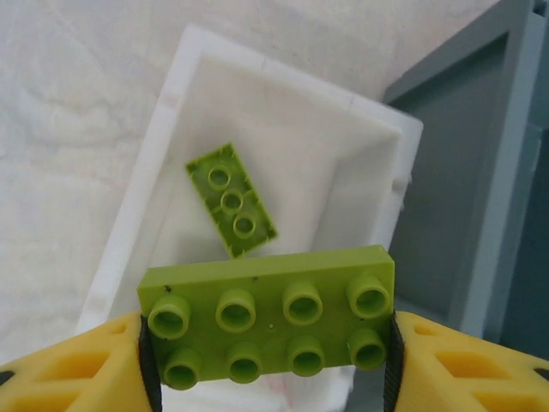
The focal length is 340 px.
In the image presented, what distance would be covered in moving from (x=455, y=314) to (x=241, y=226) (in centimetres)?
11.7

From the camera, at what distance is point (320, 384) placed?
155 mm

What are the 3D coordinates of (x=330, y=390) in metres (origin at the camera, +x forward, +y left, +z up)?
(0.151, -0.028, -0.083)

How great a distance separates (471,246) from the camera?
0.417 feet

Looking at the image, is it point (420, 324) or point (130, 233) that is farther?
point (130, 233)

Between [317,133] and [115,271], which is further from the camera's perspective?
[317,133]

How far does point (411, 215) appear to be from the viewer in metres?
0.176

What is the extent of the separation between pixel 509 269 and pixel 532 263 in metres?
0.016

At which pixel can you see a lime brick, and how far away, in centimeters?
(268, 300), 8.3 centimeters

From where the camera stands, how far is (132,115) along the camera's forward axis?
0.693ft

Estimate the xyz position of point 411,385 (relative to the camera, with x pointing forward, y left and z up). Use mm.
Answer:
(70, -30, -37)

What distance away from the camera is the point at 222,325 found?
81mm

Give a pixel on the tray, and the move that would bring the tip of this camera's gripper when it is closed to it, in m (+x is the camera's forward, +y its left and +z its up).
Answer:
[164, 112], offset (0.049, 0.045, 0.075)

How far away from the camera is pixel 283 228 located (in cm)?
22.6

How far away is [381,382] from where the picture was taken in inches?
6.11

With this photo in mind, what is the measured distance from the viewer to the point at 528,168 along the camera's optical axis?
0.264m

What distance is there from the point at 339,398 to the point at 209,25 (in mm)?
230

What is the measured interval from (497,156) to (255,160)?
0.136 meters

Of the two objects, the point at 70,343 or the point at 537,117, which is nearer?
the point at 70,343
